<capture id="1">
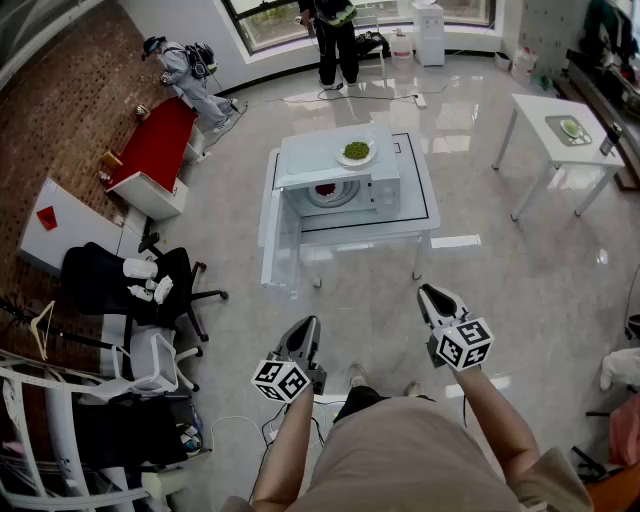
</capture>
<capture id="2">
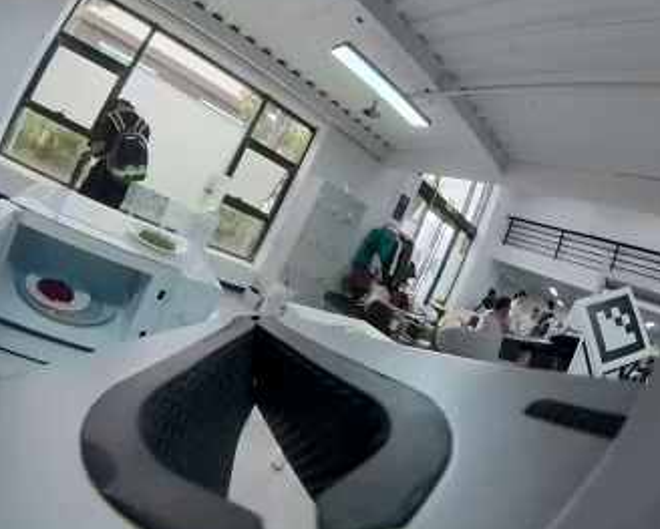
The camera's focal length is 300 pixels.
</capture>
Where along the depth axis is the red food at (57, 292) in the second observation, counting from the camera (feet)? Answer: 1.8 feet from the camera.
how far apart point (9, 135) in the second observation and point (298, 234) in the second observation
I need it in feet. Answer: About 11.7 feet apart.
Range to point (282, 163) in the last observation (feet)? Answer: 13.2 feet.
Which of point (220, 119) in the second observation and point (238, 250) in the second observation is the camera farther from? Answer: I'd go with point (238, 250) in the second observation.
